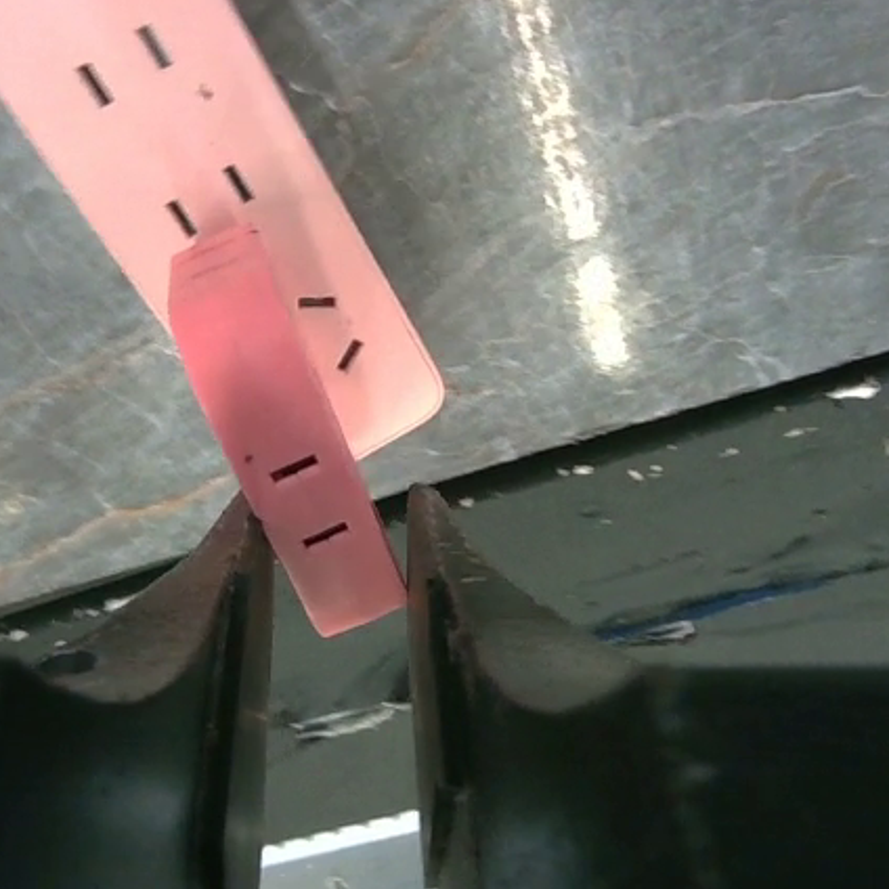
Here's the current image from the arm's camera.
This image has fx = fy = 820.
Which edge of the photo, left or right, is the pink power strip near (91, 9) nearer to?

Left

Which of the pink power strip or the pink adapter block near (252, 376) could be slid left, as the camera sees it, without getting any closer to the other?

The pink power strip

